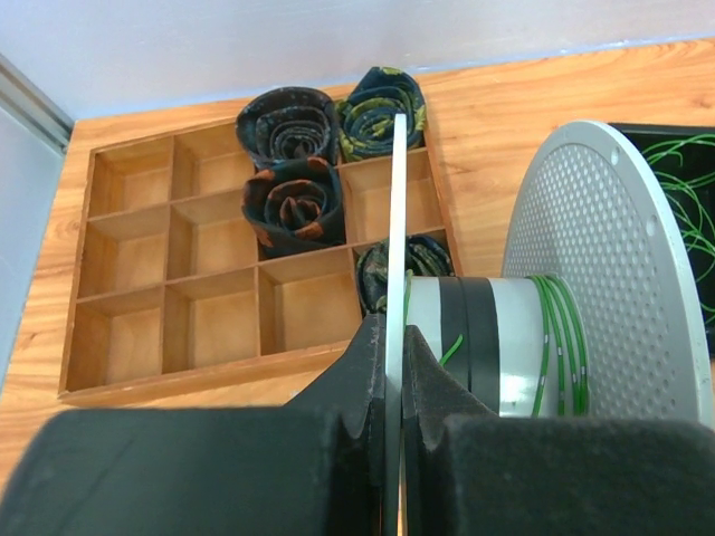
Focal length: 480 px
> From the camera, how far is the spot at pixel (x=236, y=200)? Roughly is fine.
482 mm.
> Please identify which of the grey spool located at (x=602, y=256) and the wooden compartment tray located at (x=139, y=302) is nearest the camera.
The grey spool.
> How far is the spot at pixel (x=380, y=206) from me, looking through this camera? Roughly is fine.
479 mm.
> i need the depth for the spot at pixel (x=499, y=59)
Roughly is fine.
531 mm.
